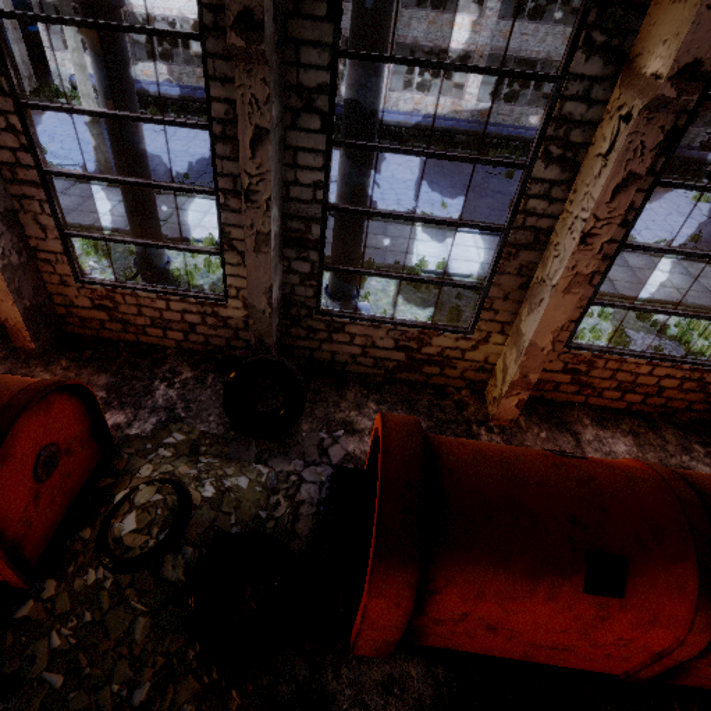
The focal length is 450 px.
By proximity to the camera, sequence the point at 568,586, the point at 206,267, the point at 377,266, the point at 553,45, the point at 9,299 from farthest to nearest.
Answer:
the point at 553,45
the point at 377,266
the point at 206,267
the point at 9,299
the point at 568,586

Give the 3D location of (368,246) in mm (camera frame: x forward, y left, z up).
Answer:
(13836, -372, 3433)

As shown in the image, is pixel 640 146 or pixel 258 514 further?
pixel 258 514

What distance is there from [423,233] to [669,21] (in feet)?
34.8

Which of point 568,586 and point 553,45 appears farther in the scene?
point 553,45

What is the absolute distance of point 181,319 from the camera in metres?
8.41

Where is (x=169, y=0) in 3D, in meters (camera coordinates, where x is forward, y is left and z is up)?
(20.43, 9.08, 17.27)

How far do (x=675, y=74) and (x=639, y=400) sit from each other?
20.3 feet

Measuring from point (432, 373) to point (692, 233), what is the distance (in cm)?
1511

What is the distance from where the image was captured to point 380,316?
8.17m

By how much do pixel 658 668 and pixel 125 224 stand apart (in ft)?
49.9

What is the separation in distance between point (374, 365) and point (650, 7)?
6.34 metres

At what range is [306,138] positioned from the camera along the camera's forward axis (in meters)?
6.04

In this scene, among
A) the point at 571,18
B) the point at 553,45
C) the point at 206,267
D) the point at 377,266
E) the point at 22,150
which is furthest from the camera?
the point at 571,18

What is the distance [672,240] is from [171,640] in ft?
63.9

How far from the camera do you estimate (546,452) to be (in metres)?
5.61

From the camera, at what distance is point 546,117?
5.70 metres

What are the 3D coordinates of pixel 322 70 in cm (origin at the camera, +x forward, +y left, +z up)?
(547, 43, 364)

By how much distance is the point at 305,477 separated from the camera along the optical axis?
699 centimetres

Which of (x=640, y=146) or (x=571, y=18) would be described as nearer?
(x=640, y=146)

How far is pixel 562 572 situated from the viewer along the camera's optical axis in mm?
4681

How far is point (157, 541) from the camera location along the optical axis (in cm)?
552

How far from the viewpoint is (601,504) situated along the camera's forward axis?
4943 mm
